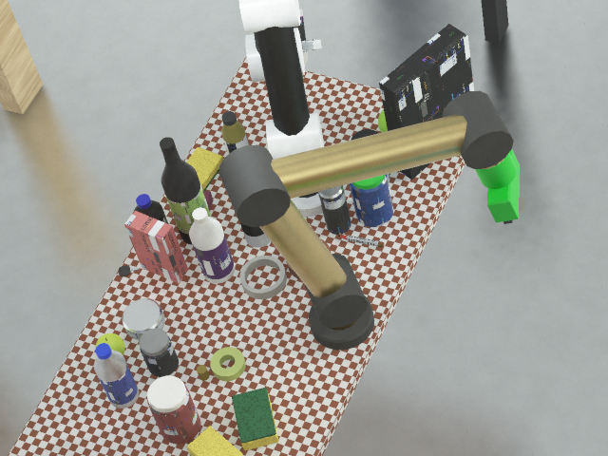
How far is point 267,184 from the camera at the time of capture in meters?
2.954

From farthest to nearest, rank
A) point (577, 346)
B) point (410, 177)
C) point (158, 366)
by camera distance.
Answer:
point (577, 346), point (410, 177), point (158, 366)

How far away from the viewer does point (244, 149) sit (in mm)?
3004

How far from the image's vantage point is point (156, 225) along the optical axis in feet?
11.325

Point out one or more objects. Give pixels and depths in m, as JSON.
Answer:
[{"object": "bottle", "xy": [211, 247], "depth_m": 3.438}]

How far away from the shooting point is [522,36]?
4.787m

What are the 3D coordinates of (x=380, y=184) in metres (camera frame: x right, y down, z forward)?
(0.157, -0.089, 3.462)

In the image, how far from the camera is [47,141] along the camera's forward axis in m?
4.833

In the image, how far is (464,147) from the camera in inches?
122.20

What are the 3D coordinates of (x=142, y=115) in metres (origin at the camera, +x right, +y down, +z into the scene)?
(-0.463, -0.322, 4.835)

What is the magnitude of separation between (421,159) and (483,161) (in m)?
0.130

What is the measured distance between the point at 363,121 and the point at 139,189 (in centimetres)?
111.2

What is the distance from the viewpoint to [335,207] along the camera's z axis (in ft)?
11.436

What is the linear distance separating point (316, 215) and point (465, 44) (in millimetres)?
483

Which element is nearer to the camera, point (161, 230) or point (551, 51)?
point (161, 230)

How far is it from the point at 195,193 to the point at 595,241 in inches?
51.00

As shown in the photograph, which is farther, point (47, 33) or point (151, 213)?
point (47, 33)

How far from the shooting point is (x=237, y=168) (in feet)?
9.799
